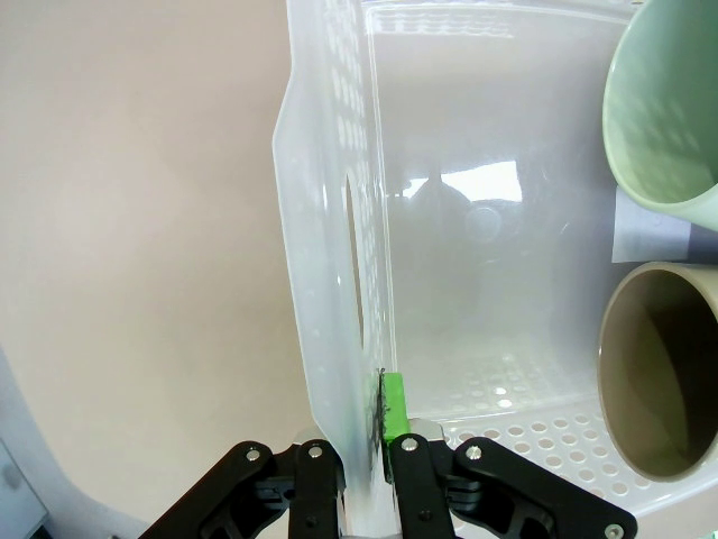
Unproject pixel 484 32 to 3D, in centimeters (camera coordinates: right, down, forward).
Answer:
(6.5, -12.5, 17.6)

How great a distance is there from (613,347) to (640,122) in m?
0.119

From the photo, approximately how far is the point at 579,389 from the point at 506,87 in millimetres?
180

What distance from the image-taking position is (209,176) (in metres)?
0.202

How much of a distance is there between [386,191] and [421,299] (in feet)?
0.200

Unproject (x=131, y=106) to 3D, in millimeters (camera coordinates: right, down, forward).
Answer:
(-131, -98, 196)

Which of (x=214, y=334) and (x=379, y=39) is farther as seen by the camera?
(x=214, y=334)

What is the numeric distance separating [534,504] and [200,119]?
216 mm

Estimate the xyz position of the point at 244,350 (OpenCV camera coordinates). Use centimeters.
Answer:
(-6.8, 4.5, 23.4)

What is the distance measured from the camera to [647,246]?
7.81 inches

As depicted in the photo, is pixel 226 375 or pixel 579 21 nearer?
pixel 579 21

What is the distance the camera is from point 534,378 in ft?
0.720

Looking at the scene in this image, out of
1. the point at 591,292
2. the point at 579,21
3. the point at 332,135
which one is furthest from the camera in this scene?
the point at 591,292

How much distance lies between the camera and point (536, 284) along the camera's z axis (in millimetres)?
214

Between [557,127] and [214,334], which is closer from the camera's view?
[557,127]

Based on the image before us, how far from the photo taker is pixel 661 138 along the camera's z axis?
6.14 inches

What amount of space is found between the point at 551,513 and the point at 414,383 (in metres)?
0.155

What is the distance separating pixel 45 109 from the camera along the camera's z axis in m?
0.206

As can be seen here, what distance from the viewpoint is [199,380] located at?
249 mm

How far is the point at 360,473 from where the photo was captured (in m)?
0.110

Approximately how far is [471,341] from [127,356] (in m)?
0.235

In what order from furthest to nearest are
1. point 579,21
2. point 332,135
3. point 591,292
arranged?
point 591,292 → point 579,21 → point 332,135

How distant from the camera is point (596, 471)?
6.77 inches
